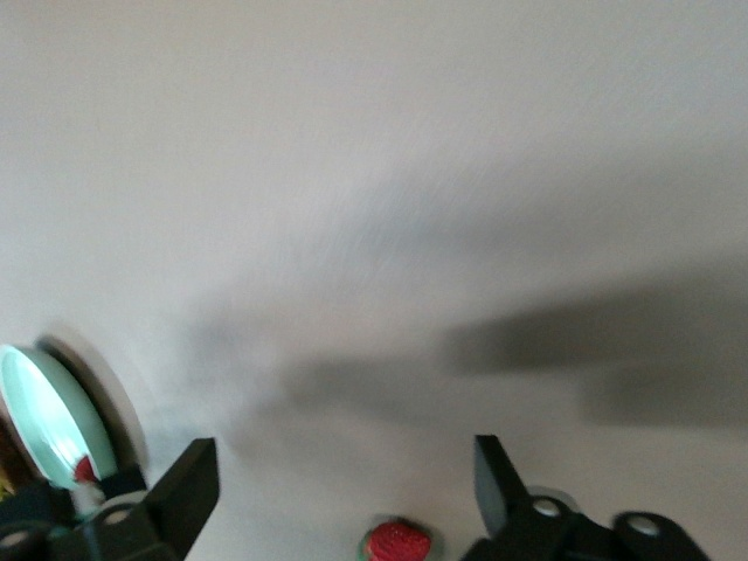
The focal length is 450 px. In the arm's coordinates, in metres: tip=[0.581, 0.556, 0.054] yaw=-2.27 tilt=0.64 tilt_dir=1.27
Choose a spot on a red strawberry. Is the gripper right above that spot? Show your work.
Red strawberry: at (393, 540)
Where the gripper would land: (423, 374)
Gap right in the picture: about -0.009 m
Gap up in the picture: about -0.101 m
Picture right, in the arm's axes = (cos(yaw), sin(yaw)) = (cos(-2.27), sin(-2.27)) = (-0.644, -0.765)
Picture up, in the arm's axes = (-sin(yaw), cos(yaw)) = (0.765, -0.644)
Move = gap right * picture right + gap up * picture up = -0.009 * (-0.644, -0.765) + (-0.101) * (0.765, -0.644) = (-0.071, 0.072) m
New position = tip + move = (0.581, 0.556) + (-0.071, 0.072) = (0.510, 0.628) m
Length of the move = sqrt((-0.071)^2 + 0.072^2) = 0.101 m
Lined up (within 0.02 m)? 0.101 >= 0.02, so no
